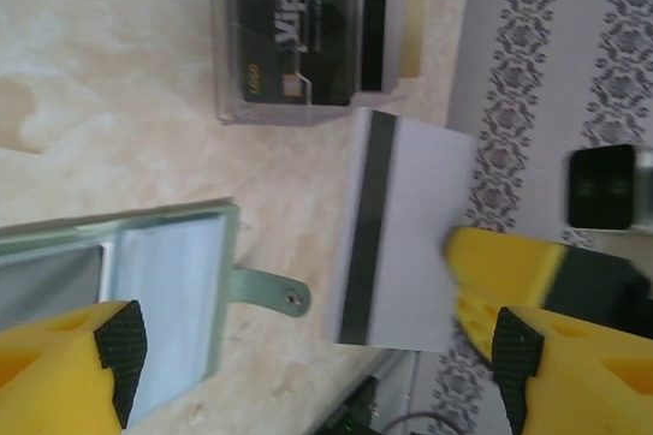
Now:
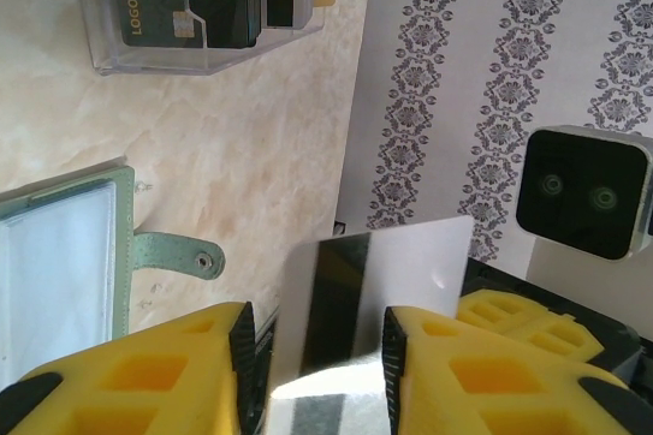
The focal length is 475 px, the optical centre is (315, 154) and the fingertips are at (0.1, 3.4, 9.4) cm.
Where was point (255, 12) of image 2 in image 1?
[351, 77]
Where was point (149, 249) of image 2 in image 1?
[244, 285]
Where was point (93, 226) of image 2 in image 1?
[204, 251]
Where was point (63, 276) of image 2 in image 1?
[177, 290]
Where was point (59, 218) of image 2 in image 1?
[181, 237]
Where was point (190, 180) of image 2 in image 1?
[283, 229]
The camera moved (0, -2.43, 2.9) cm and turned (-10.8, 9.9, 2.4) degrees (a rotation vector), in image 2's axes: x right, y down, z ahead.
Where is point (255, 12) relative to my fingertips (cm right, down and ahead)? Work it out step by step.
In image 1: (351, 77)
Lens distortion: small
Corrected for the turn = (351, 77) rotated by (10.8, -9.9, -2.4) degrees = (263, -19)
Parallax in y = -19 - 12 = -31 px
Pixels from centre = -19 - 154 = -173 px
Depth = (focal length · move down - pixels from centre · move ahead) / parallax = (475 · (-2.43) - (-173) · 2.9) / (-31) = (-1154.25 - (-501.7)) / (-31) = -652.55 / (-31) = 21.0 cm
Right of the camera = (x - centre x) · depth / focal length = (255 - 315) · 21.0 / 475 = -2.7 cm
Down from the camera = (y - centre y) · depth / focal length = (12 - 154) · 21.0 / 475 = -6.3 cm
From the fingertips = (right, down, depth) - fingertips = (-2.7, -6.3, 21.0) - (0.1, 3.4, 9.4) = (-2.8, -9.7, 11.6) cm
Between the fingers? no
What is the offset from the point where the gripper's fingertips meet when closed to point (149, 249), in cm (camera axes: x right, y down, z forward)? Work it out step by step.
In image 1: (244, 285)
Lens distortion: small
Corrected for the turn = (244, 285) rotated by (10.8, -9.9, -2.4) degrees = (165, 200)
Parallax in y = 200 - 249 = -49 px
Pixels from centre = 200 - 154 = 46 px
Depth = (focal length · move down - pixels from centre · move ahead) / parallax = (475 · (-2.43) - 46 · 2.9) / (-49) = (-1154.25 - 133.4) / (-49) = -1287.65 / (-49) = 26.3 cm
Right of the camera = (x - centre x) · depth / focal length = (149 - 315) · 26.3 / 475 = -9.2 cm
Down from the camera = (y - centre y) · depth / focal length = (249 - 154) · 26.3 / 475 = 5.3 cm
From the fingertips = (right, down, depth) - fingertips = (-9.2, 5.3, 26.3) - (0.1, 3.4, 9.4) = (-9.3, 1.9, 16.9) cm
Between the fingers? no
